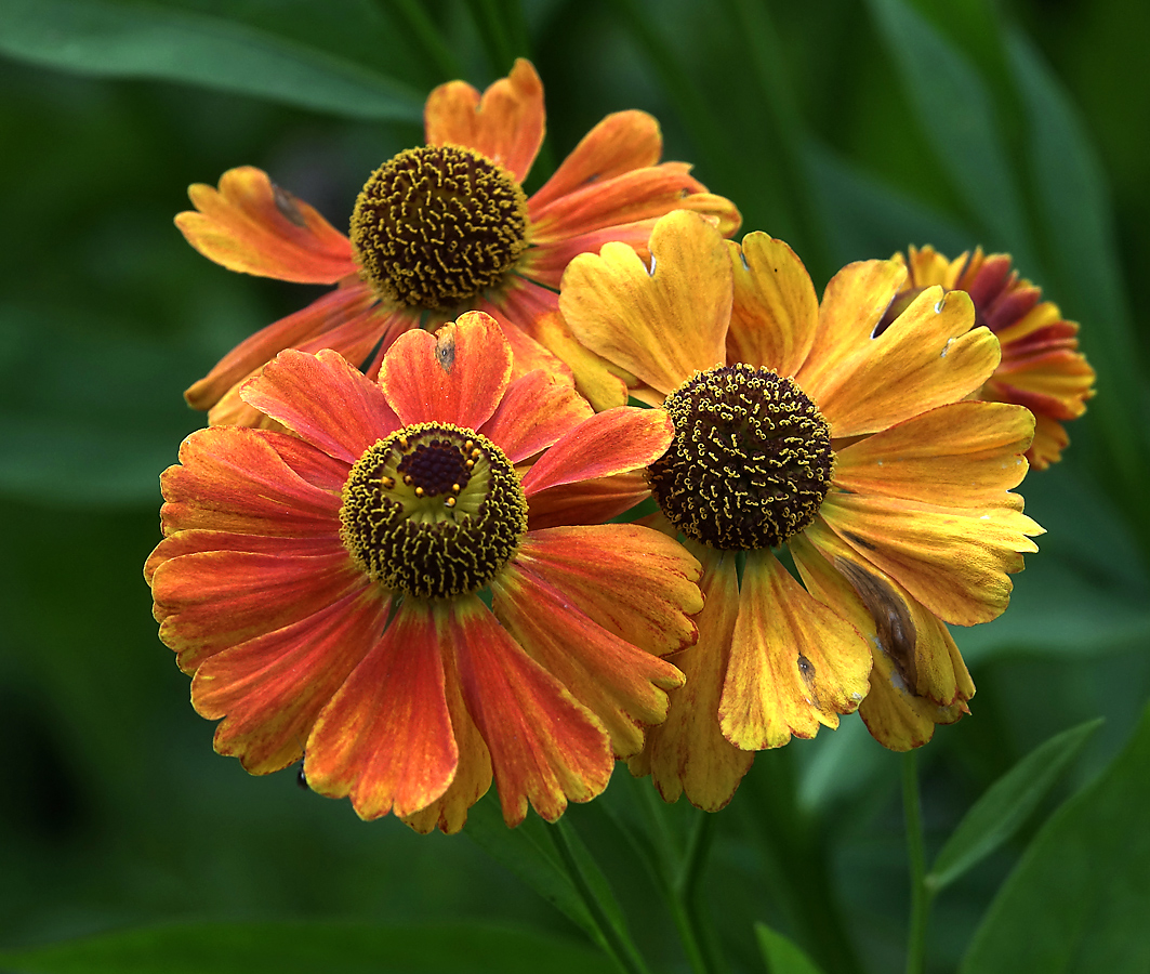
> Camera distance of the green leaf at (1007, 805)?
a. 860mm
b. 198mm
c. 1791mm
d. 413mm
b
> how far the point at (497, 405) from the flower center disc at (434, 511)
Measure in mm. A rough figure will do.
13mm
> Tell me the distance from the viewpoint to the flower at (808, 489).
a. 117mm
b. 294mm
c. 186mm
c
